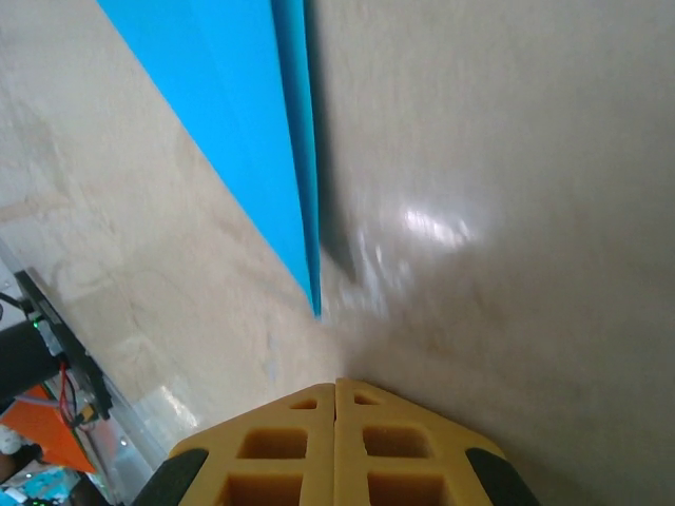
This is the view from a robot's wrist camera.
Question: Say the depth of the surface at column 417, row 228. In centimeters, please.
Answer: 6.4 cm

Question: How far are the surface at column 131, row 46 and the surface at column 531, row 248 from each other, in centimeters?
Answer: 10.3 cm

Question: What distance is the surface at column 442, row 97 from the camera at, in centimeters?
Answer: 5.3 cm

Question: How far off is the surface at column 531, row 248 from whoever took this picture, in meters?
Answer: 0.053 m

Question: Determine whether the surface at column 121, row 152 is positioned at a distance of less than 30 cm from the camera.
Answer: yes

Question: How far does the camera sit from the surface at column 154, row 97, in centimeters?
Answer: 10.6 cm

